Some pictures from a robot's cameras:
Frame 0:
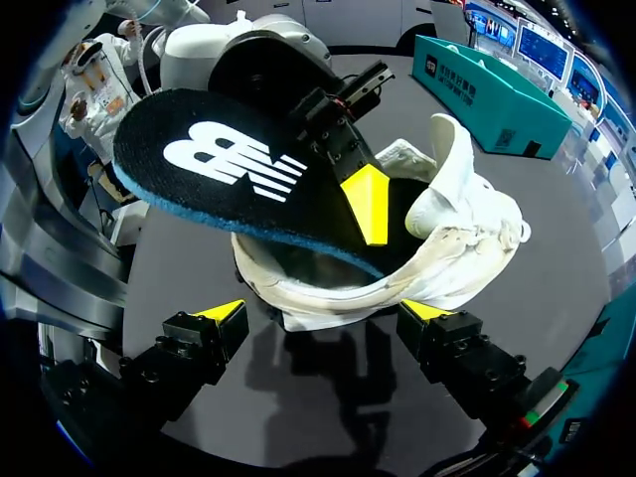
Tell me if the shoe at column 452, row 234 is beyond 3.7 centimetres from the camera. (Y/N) Y
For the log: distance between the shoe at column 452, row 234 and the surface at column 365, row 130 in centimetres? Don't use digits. twenty-eight centimetres
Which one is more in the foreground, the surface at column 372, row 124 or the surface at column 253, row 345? the surface at column 253, row 345
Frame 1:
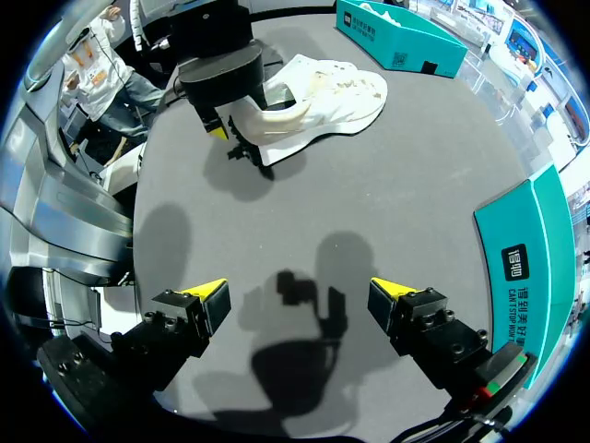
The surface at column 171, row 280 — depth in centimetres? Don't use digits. twenty-four centimetres
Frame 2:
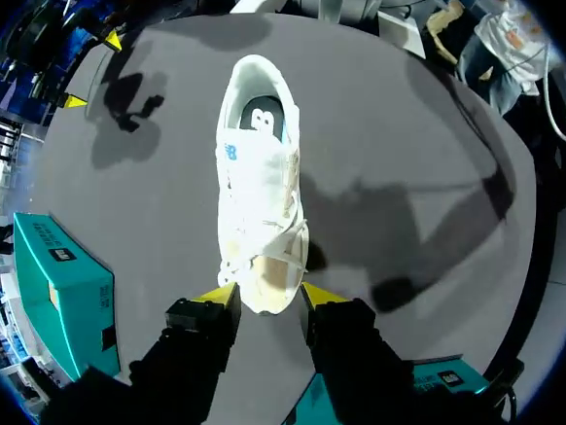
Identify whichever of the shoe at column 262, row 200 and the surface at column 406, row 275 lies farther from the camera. the surface at column 406, row 275
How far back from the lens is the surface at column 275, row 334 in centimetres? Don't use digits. twenty-six centimetres
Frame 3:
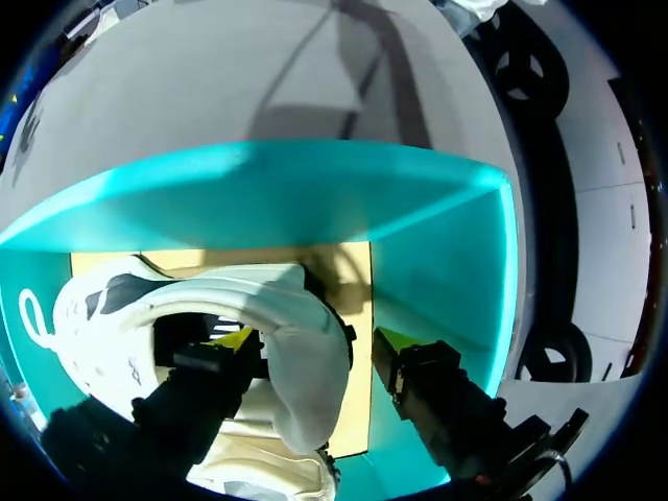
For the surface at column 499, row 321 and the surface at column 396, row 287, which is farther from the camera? the surface at column 396, row 287
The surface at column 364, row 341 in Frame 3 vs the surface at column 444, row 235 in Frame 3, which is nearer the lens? the surface at column 444, row 235 in Frame 3
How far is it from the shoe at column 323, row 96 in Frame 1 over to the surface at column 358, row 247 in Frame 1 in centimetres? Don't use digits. twenty-one centimetres
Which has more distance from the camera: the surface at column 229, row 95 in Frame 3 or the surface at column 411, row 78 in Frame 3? the surface at column 411, row 78 in Frame 3
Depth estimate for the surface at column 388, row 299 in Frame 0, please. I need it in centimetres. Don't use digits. eleven centimetres
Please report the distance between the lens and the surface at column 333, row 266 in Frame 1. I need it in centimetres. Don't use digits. twenty-four centimetres
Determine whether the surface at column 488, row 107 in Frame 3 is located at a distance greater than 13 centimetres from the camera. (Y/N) Y
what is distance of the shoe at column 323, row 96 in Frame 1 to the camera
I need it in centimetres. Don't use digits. twenty-four centimetres
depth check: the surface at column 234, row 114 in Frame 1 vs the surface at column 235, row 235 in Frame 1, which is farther the surface at column 235, row 235 in Frame 1
